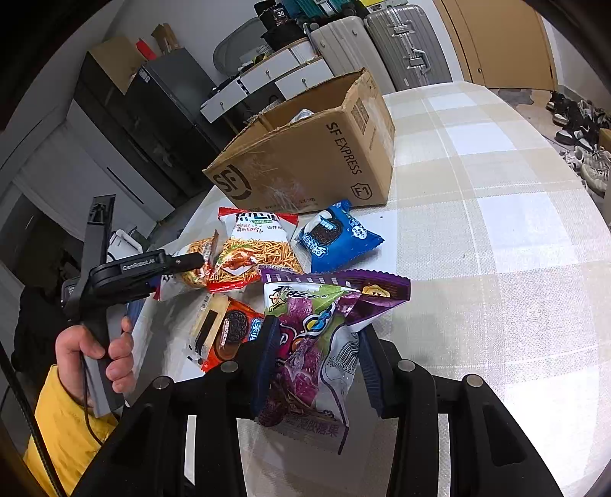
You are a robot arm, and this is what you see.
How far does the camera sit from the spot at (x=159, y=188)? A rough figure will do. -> 2.38 m
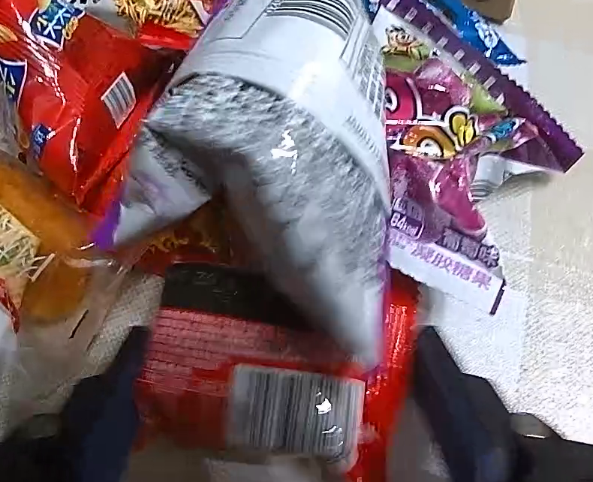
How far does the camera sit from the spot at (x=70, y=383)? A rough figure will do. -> 0.14 m
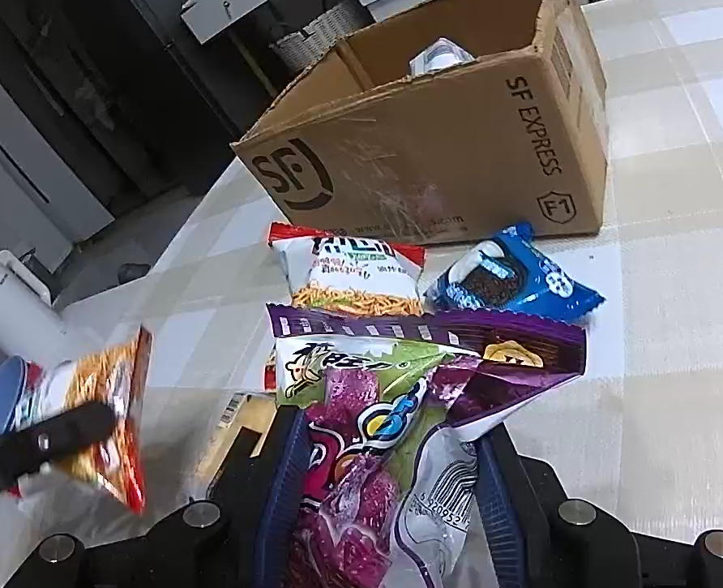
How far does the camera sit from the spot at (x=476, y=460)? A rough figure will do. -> 0.11 m
